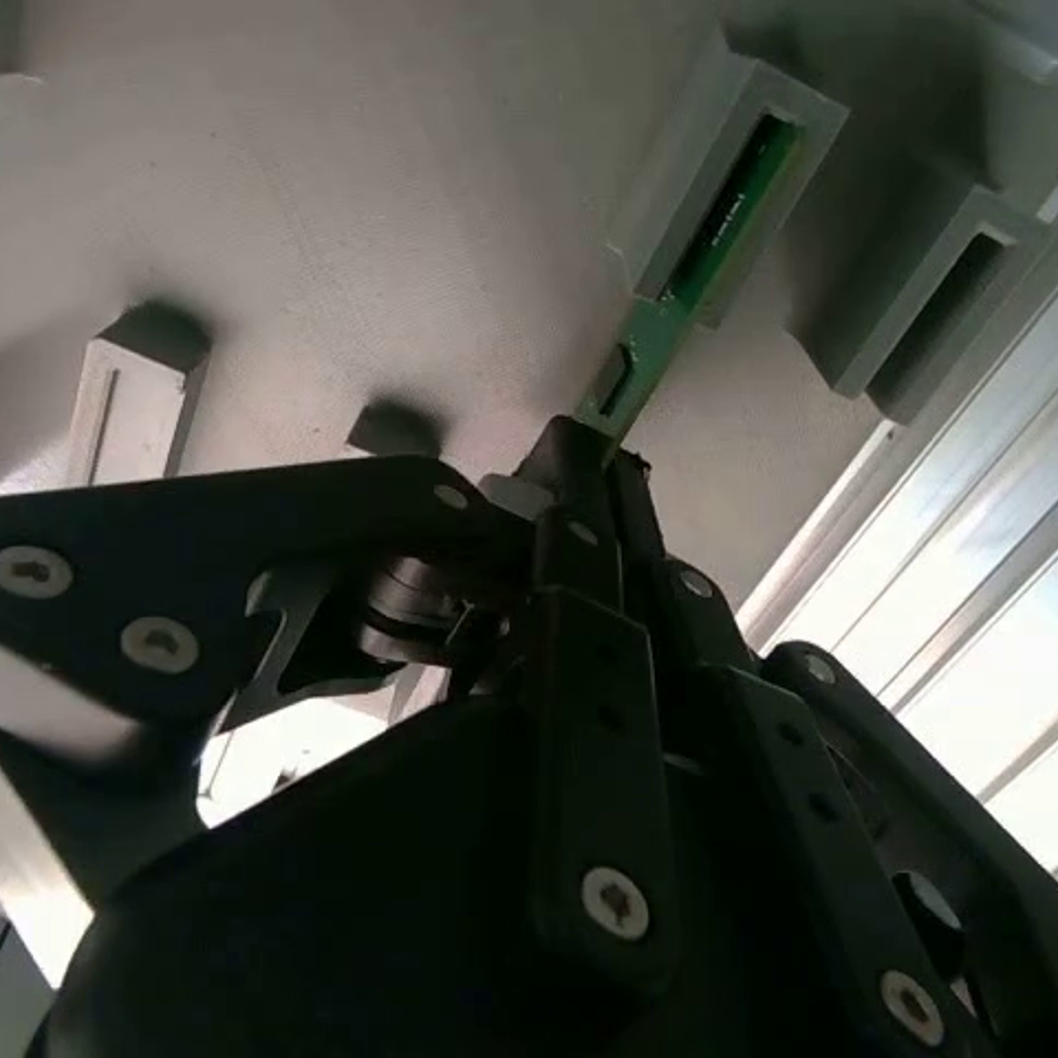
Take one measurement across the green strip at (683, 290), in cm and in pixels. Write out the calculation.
Physical size ~ 5.9 cm
Endpoints: (590, 424), (795, 129)
Apparent size = sqrt((795 - 590)**2 + (424 - 129)**2) = 359 px
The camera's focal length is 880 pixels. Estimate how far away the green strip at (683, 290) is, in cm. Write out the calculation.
Depth = focal length * physical size / apparent size = 880 * 5.9 / 359 = 14.5 cm
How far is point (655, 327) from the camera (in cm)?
14.3
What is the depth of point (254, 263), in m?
0.153
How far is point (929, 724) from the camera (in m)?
0.212
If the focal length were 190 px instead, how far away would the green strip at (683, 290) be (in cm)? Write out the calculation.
Depth = focal length * physical size / apparent size = 190 * 5.9 / 359 = 3.1 cm
